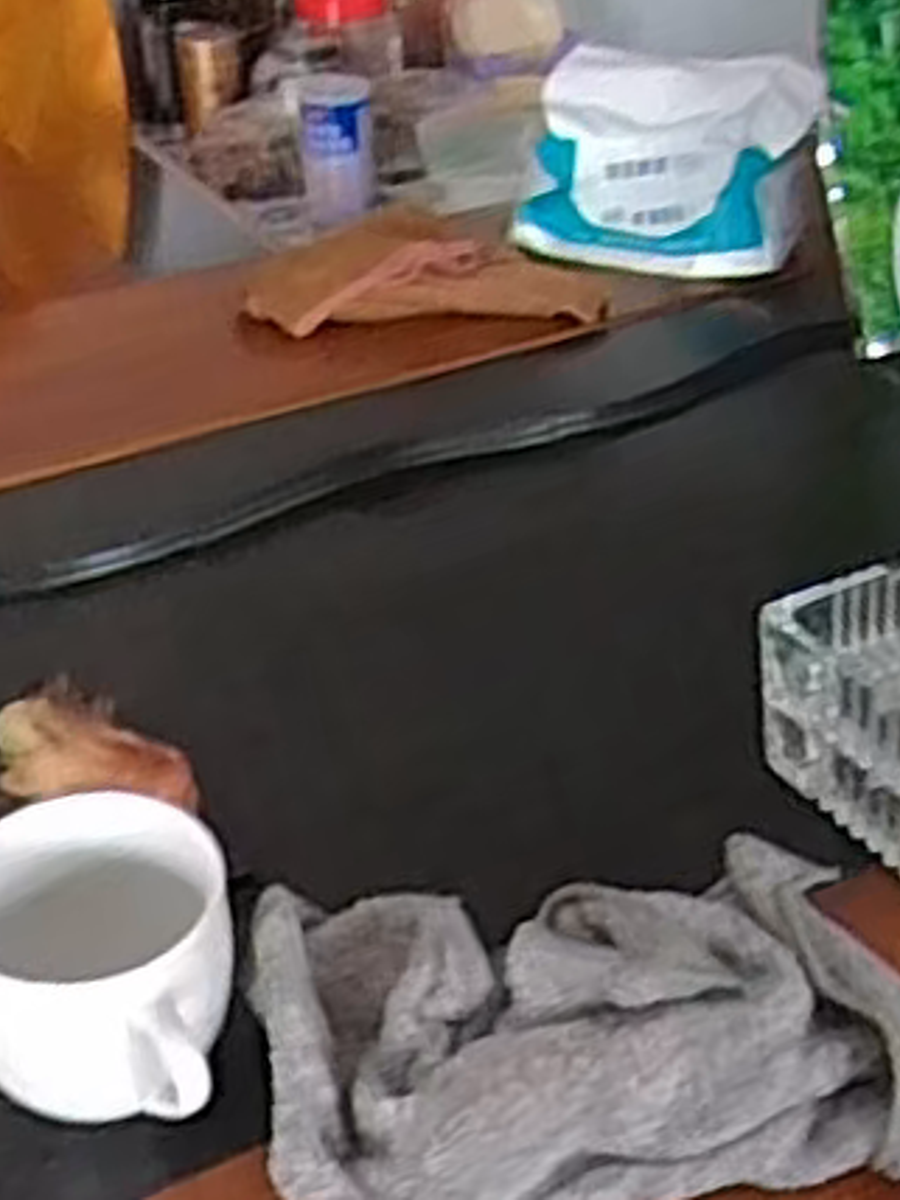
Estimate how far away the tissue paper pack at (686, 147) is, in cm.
97.7
